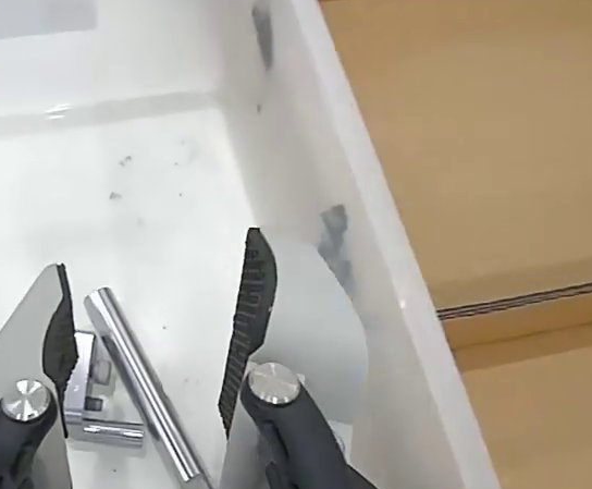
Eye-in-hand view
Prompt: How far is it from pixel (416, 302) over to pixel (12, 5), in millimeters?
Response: It comes to 189 mm.

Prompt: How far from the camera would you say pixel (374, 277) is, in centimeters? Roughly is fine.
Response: 16 cm from the camera.

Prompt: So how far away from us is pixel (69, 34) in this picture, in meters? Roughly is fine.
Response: Roughly 0.22 m.

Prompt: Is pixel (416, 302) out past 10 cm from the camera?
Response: yes

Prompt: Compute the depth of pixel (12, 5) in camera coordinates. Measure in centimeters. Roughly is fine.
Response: 20 cm.

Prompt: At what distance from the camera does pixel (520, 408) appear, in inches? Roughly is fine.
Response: Maybe 10 in.

